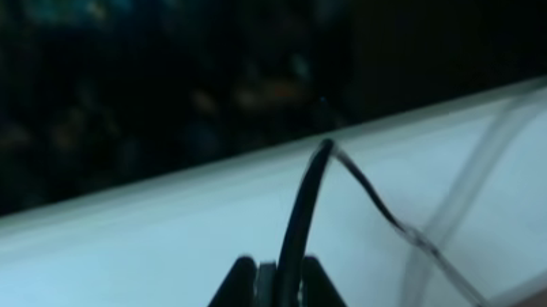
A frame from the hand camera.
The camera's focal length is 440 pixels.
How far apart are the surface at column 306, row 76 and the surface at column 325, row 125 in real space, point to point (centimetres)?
8 cm
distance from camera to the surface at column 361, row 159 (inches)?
25 in
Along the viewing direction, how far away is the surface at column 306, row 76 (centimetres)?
63 cm
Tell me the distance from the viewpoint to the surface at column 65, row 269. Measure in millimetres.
496 mm
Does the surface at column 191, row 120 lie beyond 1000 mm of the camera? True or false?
false
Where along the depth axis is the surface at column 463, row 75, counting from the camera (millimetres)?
734 mm
